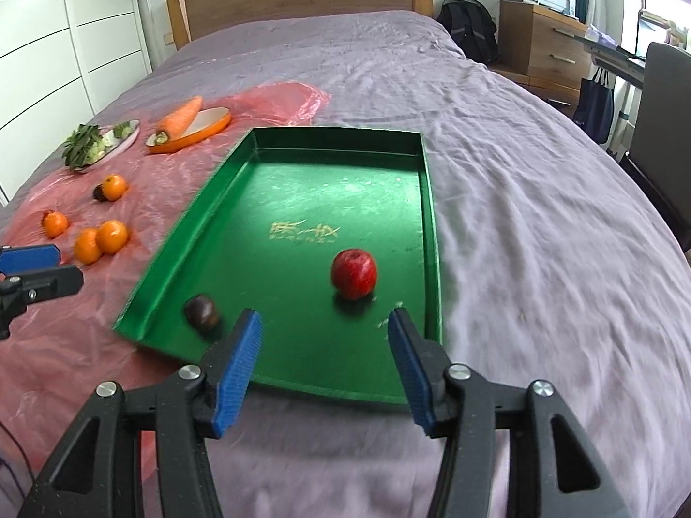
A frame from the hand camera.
### If the small orange at (113, 234) were shoved sideways into the shiny red apple at (353, 272), which side of the small orange at (113, 234) would take the hit, left or right, as the camera sees it?
right

### Sliding the small orange at (113, 234) toward the shiny red apple at (353, 272)? Push it left or right, as the camera sees it?
right

